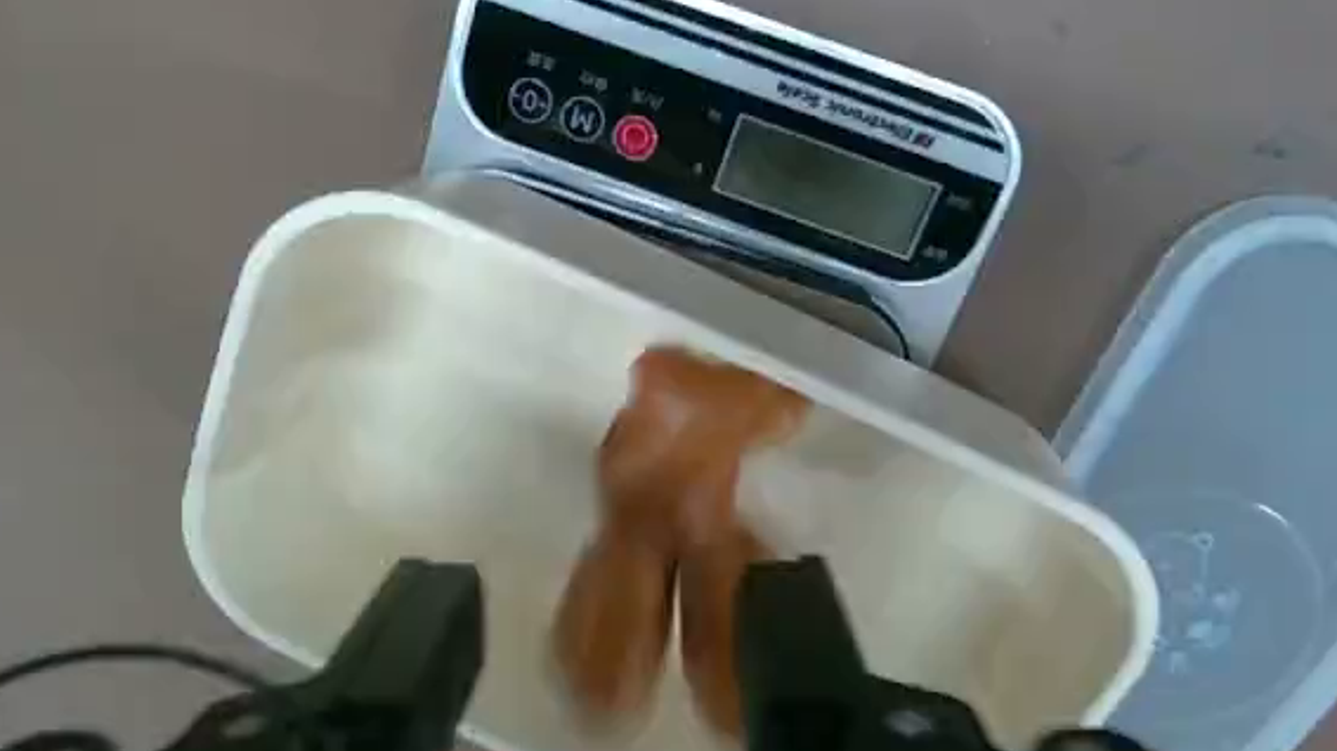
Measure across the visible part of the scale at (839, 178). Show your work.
Real size ≈ 14.7 cm
Edges: (453, 37), (988, 244)
Size in pixels = √((988 - 453)² + (244 - 37)²) = 574 px
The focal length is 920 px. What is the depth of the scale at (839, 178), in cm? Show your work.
Distance from the camera = focal length · real size / size in pixels = 920 · 14.7 / 574 = 23.6 cm
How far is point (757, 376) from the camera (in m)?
0.212
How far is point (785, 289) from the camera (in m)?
0.244
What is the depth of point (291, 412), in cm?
22.3
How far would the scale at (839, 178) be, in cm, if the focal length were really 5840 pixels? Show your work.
Distance from the camera = focal length · real size / size in pixels = 5840 · 14.7 / 574 = 149.6 cm
